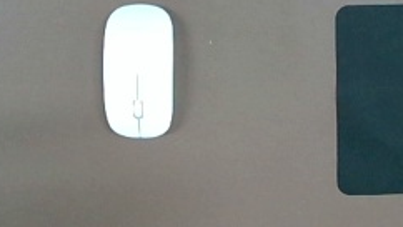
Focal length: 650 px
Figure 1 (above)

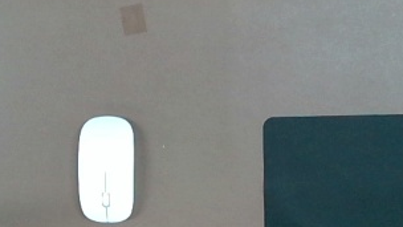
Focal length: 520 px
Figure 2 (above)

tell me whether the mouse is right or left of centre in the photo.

left

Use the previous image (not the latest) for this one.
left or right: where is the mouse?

left

